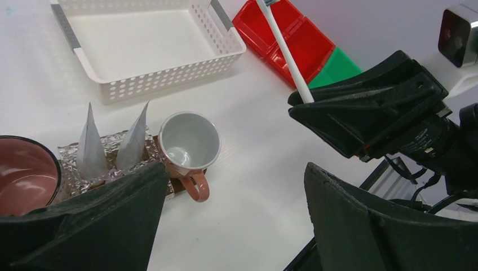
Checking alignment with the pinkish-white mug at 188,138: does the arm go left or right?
left
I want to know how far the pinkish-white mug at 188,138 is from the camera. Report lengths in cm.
37.7
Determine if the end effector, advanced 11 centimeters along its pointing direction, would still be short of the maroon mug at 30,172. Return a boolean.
false
